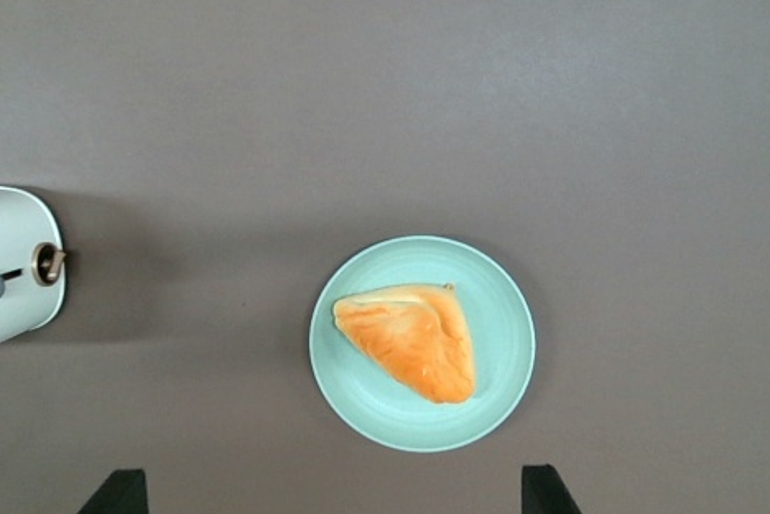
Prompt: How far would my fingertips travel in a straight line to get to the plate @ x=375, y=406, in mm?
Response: 442

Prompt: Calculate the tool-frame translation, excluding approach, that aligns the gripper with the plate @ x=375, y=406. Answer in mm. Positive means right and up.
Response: [3, -151]

